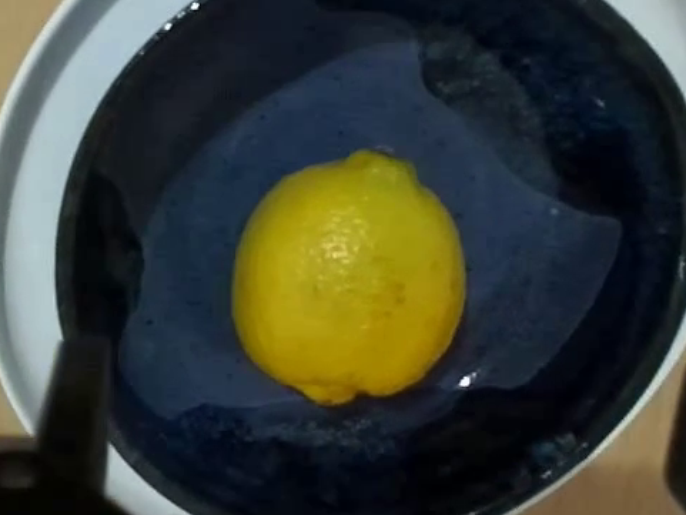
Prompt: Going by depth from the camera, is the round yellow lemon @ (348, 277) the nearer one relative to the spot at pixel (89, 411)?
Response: no

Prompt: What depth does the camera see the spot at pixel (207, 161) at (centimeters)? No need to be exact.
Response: 32 centimeters.

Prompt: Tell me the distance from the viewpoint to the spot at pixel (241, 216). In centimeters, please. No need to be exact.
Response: 33 centimeters from the camera.

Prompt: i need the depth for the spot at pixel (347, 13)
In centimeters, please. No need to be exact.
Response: 31 centimeters.

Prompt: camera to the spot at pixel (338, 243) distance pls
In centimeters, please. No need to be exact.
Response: Depth: 30 centimeters.

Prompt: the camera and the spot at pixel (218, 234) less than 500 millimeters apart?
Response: yes

